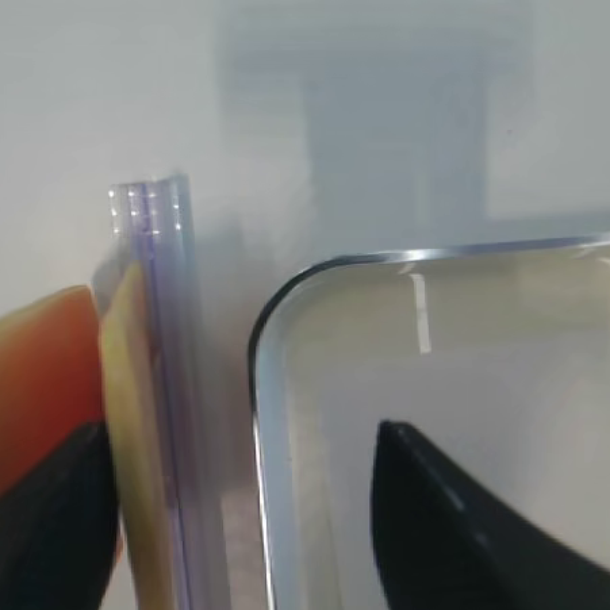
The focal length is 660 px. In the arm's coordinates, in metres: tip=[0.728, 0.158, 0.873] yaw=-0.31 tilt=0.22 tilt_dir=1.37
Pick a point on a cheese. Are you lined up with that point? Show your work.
Cheese: pixel (29, 394)
Spot straight below the gripper: (247, 345)
Gap right in the picture ≈ -0.041 m
Gap up in the picture ≈ 0.009 m, ignoring height (the point only appears below the landing spot because of the viewpoint)
Picture right, in the arm's axes = (cos(yaw), sin(yaw)) = (cos(-0.31), sin(-0.31)) = (0.952, -0.305)
Picture up, in the arm's axes = (-sin(yaw), cos(yaw)) = (0.305, 0.952)
Move = gap right × picture right + gap up × picture up = -0.041 × (0.952, -0.305) + 0.009 × (0.305, 0.952) = (-0.036, 0.021) m
Goal = tip + move = (0.728, 0.158) + (-0.036, 0.021) = (0.692, 0.179) m
Length of the move = √((-0.036)² + 0.021²) = 0.042 m
Lined up (within 0.02 m)? 0.042 ≥ 0.02, so no
